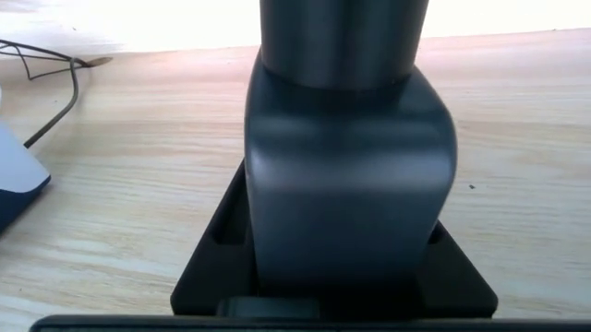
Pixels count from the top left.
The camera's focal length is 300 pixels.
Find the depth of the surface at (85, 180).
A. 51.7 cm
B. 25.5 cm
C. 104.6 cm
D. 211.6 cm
B
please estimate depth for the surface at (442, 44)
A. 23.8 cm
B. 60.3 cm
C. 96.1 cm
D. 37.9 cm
D
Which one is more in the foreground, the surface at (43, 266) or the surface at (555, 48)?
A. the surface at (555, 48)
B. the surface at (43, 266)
B
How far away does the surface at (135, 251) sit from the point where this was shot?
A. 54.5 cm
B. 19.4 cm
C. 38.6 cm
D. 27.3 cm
B
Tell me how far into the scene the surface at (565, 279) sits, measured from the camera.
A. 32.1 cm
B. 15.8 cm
B
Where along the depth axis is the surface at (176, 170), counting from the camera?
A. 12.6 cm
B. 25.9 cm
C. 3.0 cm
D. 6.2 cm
B
